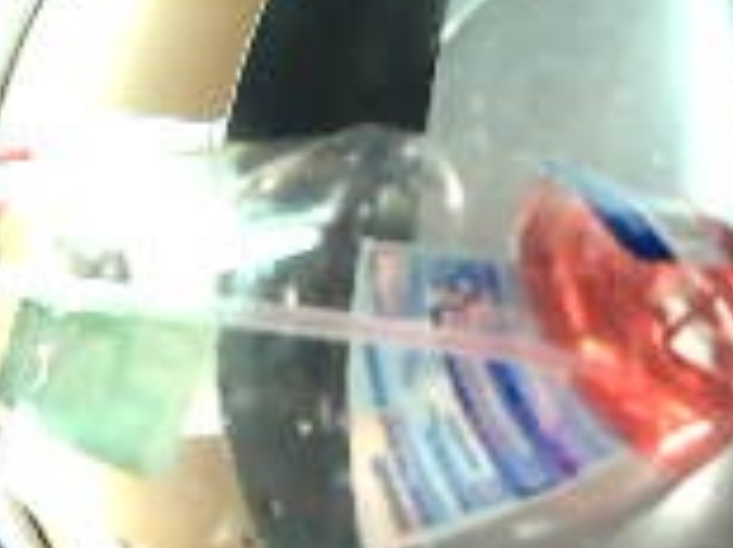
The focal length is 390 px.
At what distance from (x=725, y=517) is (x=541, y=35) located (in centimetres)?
29.3

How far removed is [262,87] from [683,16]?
386mm

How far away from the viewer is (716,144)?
94 millimetres

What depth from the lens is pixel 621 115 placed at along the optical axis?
0.141 meters

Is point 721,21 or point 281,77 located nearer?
point 721,21

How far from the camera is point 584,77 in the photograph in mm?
167

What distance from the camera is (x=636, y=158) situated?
13.4cm

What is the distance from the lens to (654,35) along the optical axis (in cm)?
11.7

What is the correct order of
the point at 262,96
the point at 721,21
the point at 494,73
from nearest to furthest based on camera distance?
the point at 721,21 → the point at 494,73 → the point at 262,96

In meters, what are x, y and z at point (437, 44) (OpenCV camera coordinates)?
(0.066, -0.272, 0.407)

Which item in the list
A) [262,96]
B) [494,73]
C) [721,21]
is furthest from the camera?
[262,96]

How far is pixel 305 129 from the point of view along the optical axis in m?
0.401

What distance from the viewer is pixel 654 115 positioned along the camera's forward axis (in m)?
0.122

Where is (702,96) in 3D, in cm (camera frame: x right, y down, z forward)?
(12.4, -7.0, 9.7)

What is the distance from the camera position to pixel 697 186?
103 millimetres

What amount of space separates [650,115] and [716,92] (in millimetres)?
35

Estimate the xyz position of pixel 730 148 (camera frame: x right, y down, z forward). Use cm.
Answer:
(12.4, -4.5, 8.7)

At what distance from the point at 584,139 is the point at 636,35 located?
0.062 meters

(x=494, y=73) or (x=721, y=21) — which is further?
(x=494, y=73)

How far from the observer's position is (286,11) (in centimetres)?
37.3

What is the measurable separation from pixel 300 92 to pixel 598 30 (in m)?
0.315

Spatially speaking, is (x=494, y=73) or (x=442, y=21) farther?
(x=442, y=21)

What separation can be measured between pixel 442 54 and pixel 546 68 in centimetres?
23.1
